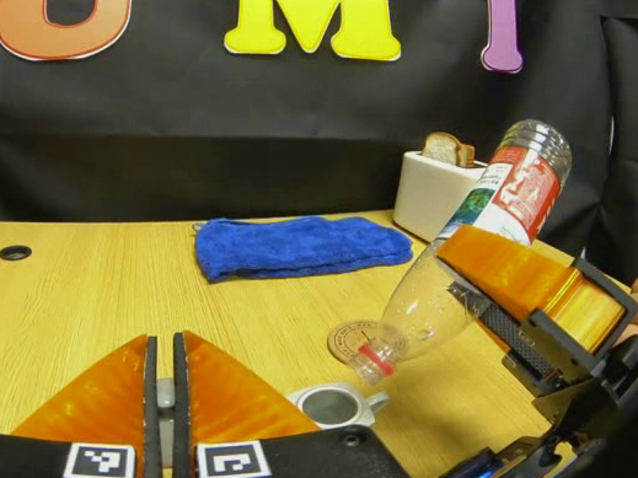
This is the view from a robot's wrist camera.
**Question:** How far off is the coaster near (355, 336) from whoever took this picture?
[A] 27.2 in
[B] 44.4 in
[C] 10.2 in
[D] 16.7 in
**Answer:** D

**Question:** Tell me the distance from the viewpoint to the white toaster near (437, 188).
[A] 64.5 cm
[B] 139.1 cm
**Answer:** A

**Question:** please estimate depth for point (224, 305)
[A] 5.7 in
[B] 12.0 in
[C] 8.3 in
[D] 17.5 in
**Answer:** D

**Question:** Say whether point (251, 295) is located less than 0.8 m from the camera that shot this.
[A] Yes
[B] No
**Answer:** A

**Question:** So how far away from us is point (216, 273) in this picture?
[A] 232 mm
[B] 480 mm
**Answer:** B

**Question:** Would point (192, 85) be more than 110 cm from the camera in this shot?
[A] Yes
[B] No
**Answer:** B

